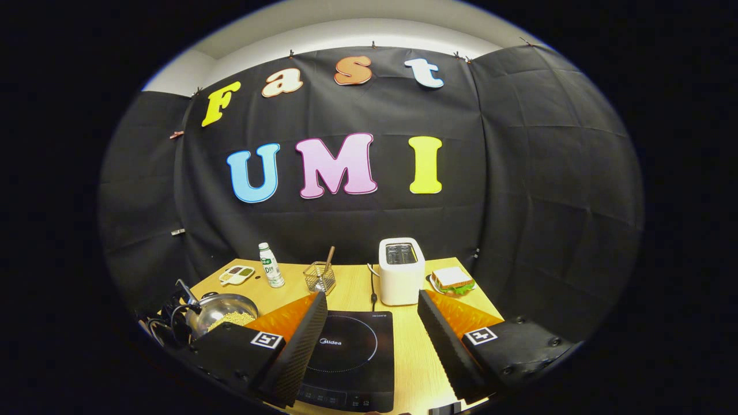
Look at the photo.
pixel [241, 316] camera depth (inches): 14
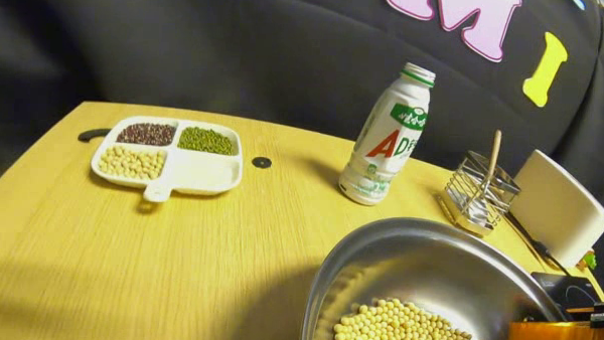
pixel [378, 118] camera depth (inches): 14
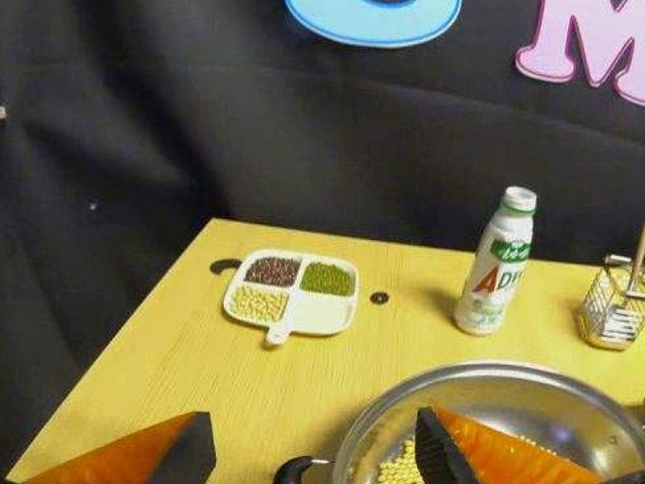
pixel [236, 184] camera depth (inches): 27
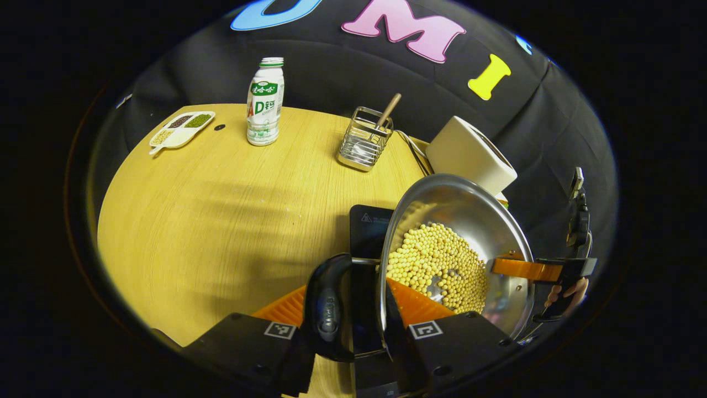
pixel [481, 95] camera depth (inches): 18
